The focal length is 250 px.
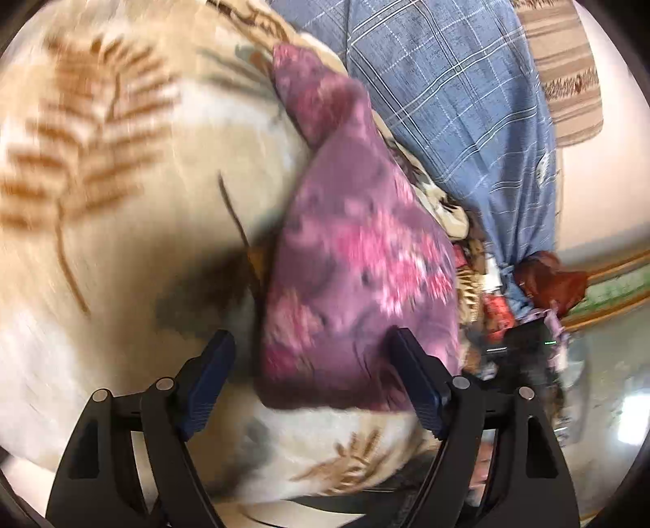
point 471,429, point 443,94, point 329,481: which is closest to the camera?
point 471,429

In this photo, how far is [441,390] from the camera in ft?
0.224

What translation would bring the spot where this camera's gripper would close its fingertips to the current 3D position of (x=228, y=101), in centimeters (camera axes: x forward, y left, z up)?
(1.3, 6.1, 15.3)

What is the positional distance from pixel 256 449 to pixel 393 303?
0.125 meters

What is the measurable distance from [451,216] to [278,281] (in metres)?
0.468

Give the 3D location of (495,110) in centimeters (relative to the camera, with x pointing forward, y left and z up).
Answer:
(32.2, -35.6, 30.5)

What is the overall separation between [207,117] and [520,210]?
71.8 cm

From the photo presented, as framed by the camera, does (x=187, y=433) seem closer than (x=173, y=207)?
Yes

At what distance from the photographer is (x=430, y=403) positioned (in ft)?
0.228

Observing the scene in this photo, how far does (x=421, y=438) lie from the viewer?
285mm

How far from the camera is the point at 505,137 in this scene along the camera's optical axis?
36.1cm

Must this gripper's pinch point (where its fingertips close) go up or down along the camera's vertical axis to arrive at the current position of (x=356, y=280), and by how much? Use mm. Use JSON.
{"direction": "up", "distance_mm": 29}

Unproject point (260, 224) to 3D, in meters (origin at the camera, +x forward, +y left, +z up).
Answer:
(0.143, 0.031, 0.025)

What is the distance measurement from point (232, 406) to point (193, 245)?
0.091 m

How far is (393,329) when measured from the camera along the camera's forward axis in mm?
108

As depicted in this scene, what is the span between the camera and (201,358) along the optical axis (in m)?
0.084

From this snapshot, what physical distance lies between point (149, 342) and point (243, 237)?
0.075m

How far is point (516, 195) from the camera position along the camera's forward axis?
445 mm

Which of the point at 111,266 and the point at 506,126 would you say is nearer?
the point at 111,266

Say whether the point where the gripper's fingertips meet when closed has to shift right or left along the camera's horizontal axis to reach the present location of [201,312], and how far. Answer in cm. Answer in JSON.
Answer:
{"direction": "left", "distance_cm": 5.5}

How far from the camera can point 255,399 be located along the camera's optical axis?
131 millimetres

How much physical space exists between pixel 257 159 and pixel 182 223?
67 millimetres

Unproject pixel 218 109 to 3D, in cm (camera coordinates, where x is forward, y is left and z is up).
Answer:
(13.7, 6.4, 10.6)

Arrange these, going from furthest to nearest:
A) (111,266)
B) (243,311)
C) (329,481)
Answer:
(329,481), (243,311), (111,266)

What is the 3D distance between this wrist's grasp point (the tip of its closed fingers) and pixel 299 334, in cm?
2.7

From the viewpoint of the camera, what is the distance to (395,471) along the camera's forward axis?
0.232 meters

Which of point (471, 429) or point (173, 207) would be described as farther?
point (173, 207)
